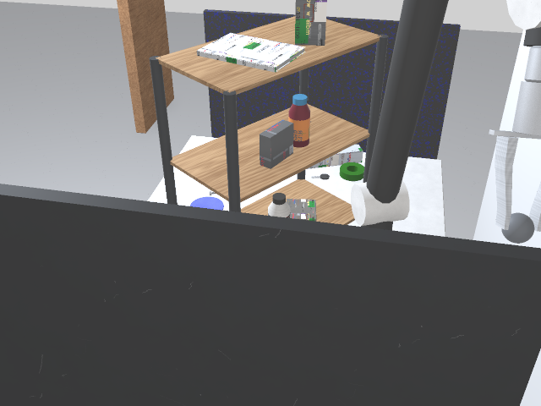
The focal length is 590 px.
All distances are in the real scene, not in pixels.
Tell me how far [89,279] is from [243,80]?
481 mm

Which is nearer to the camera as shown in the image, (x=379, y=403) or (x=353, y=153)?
(x=379, y=403)

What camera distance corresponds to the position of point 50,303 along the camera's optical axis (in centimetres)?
72.5

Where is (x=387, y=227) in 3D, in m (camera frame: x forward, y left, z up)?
(1.280, -0.253, -0.054)

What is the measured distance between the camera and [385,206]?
123.3cm

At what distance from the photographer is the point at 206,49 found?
112.6cm

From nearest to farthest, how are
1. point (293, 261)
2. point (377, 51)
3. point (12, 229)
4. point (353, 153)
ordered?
point (293, 261), point (12, 229), point (377, 51), point (353, 153)

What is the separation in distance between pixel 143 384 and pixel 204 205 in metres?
0.754

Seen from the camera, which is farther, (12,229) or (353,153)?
(353,153)

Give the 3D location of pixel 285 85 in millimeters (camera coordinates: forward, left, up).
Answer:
(1902, -47, 376)

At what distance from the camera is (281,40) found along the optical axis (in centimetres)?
119.6

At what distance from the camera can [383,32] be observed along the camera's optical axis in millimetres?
1744

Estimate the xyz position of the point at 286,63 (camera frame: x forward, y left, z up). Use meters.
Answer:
(1.085, -0.029, 0.256)

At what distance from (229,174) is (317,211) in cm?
44.7

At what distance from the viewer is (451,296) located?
59.0cm

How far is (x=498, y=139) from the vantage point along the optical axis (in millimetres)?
767

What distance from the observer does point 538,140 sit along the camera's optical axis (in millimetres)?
1199

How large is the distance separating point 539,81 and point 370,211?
1.778 feet

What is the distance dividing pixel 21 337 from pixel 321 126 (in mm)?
814

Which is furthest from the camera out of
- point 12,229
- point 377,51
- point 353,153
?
point 353,153

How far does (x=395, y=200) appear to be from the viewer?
1.236 m

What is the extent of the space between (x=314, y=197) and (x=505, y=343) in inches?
36.54

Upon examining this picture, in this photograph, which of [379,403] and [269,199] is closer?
[379,403]
